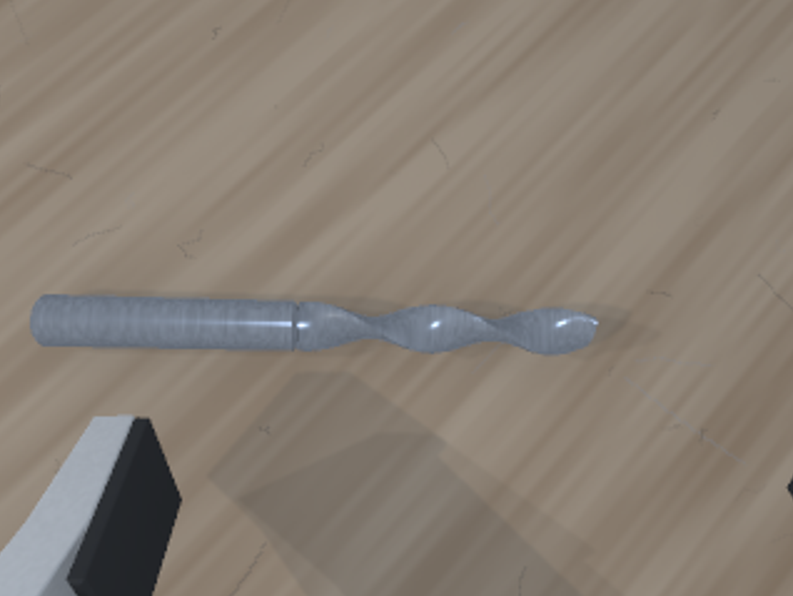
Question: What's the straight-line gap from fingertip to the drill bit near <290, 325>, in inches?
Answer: 1.4

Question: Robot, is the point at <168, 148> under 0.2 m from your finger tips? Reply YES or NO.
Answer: YES

